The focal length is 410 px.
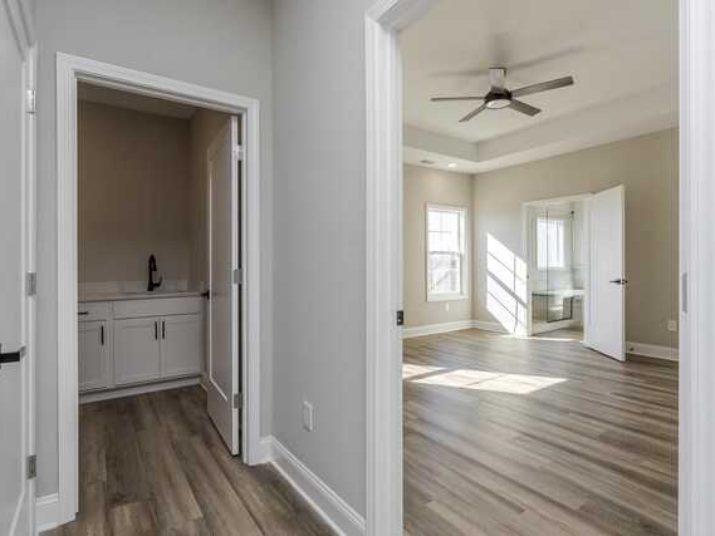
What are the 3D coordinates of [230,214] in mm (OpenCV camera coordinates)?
(-784, -334, 2503)

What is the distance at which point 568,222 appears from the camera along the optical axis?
7.19 metres

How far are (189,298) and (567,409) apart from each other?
3.38 meters

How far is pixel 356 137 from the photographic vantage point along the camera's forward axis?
171cm

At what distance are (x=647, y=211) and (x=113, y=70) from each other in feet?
18.3

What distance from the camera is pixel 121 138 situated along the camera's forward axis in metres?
4.13

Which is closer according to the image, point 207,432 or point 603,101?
point 207,432

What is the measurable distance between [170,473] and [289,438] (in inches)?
27.5

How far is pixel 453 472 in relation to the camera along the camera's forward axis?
2.25 meters

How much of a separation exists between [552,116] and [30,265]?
533cm

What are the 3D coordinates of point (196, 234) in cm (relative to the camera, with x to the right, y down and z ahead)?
(-164, -35, 413)

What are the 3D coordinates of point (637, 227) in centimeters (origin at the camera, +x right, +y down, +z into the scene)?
(350, -50, 505)

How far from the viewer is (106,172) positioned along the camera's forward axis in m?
4.08

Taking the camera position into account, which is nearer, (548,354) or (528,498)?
(528,498)

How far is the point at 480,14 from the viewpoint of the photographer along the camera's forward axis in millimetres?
2981

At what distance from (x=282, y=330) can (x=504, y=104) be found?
306 cm

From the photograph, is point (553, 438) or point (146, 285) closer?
point (553, 438)

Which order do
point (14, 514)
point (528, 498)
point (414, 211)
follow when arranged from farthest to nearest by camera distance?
point (414, 211)
point (528, 498)
point (14, 514)

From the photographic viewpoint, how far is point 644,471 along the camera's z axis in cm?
223

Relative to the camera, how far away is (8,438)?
1.34 metres

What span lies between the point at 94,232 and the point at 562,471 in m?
4.40

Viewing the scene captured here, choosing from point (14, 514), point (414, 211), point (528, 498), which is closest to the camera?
point (14, 514)

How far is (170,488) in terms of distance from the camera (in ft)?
6.91
